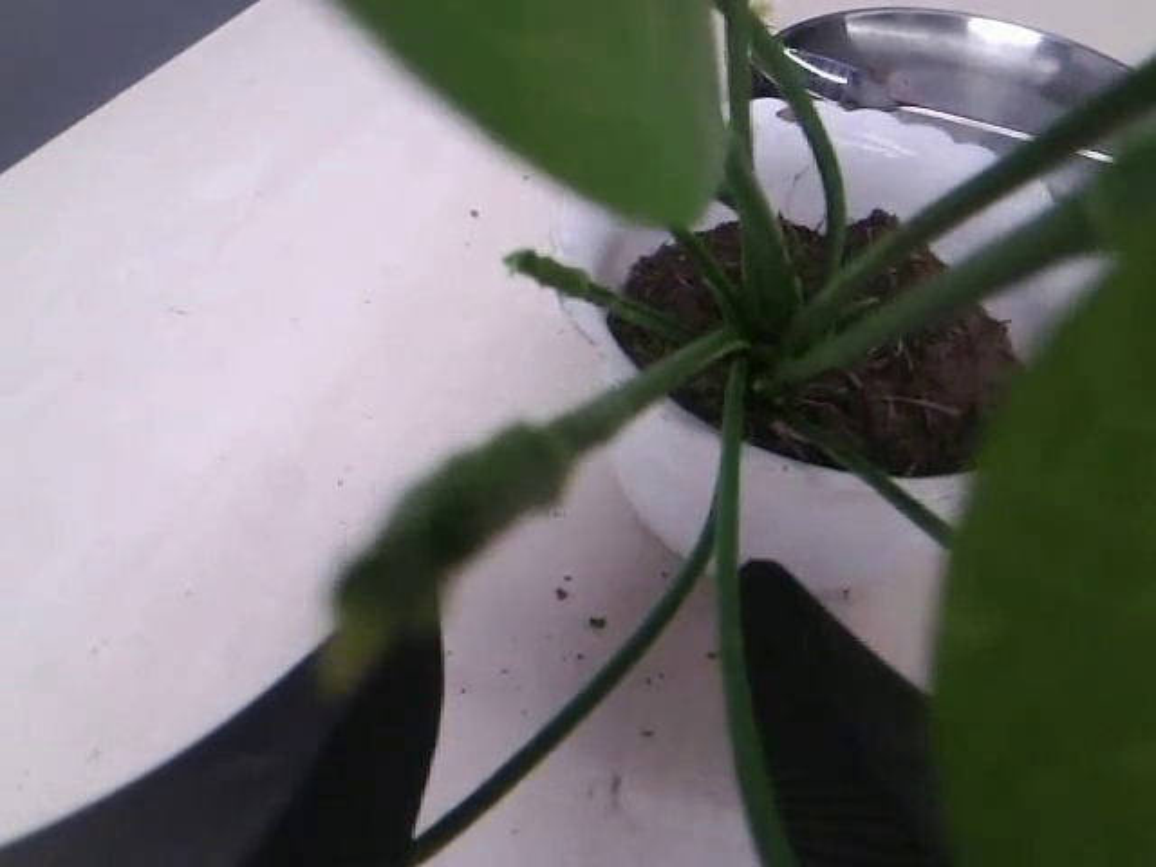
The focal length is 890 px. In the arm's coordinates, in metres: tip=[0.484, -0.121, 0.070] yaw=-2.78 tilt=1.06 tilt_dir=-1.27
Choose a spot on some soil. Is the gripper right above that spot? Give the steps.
Soil: at (913, 405)
Where the gripper would land: (533, 826)
Offset right in the picture ~ 0.076 m
Offset up in the picture ~ 0.071 m
Picture right, in the arm's axes = (cos(yaw), sin(yaw)) = (cos(-2.78), sin(-2.78)) = (-0.935, -0.354)
Picture up, in the arm's axes = (-sin(yaw), cos(yaw)) = (0.354, -0.935)
Move = offset right * picture right + offset up * picture up = 0.076 * (-0.935, -0.354) + 0.071 * (0.354, -0.935) = (-0.046, -0.093) m
Target = tip + move = (0.484, -0.121) + (-0.046, -0.093) = (0.438, -0.214) m
Distance to move = sqrt((-0.046)**2 + (-0.093)**2) = 0.104 m
Lined up (within 0.02 m)? 0.104 >= 0.02, so no
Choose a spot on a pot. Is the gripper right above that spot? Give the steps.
Pot: at (813, 519)
Where the gripper would land: (533, 826)
Offset right in the picture ~ 0.048 m
Offset up in the picture ~ 0.040 m
Picture right, in the arm's axes = (cos(yaw), sin(yaw)) = (cos(-2.78), sin(-2.78)) = (-0.935, -0.354)
Picture up, in the arm's axes = (-sin(yaw), cos(yaw)) = (0.354, -0.935)
Move = offset right * picture right + offset up * picture up = 0.048 * (-0.935, -0.354) + 0.040 * (0.354, -0.935) = (-0.031, -0.054) m
Target = tip + move = (0.484, -0.121) + (-0.031, -0.054) = (0.453, -0.175) m
Distance to move = sqrt((-0.031)**2 + (-0.054)**2) = 0.062 m
Lined up (within 0.02 m)? 0.062 >= 0.02, so no
